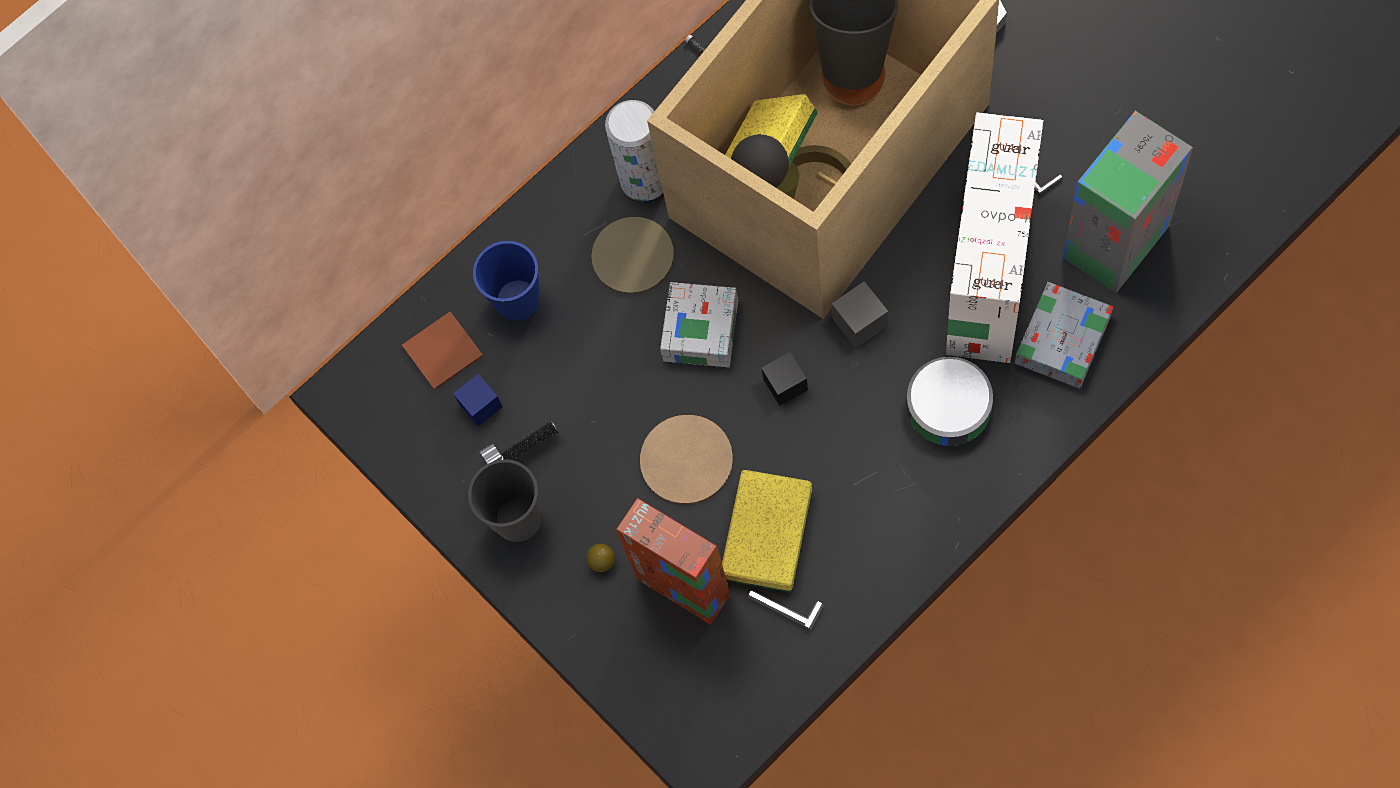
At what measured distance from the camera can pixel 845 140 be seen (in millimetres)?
2224

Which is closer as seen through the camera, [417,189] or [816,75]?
[816,75]

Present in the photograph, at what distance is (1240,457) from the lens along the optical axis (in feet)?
8.897

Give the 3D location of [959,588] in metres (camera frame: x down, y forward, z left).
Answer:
(0.248, 2.683, -0.331)

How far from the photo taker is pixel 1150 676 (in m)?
2.624

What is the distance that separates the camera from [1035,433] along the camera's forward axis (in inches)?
82.61

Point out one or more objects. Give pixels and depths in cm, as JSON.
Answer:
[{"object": "coaster", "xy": [686, 459], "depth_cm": 211.5}, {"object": "can", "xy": [949, 401], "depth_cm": 208.0}]

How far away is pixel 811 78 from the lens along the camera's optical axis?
7.391ft

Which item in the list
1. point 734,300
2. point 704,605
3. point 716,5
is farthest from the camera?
point 716,5

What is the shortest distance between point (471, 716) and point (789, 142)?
95.9 cm

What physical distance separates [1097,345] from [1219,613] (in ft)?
2.227

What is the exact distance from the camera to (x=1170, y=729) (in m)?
2.600

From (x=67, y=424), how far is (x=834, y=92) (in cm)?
125.5

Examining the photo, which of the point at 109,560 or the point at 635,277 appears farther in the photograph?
the point at 109,560

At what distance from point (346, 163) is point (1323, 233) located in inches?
50.80

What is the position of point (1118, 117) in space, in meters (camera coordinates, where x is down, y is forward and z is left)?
(-0.291, 2.210, -0.440)

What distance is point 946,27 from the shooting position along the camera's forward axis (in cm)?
211.6

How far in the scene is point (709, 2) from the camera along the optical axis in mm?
2978
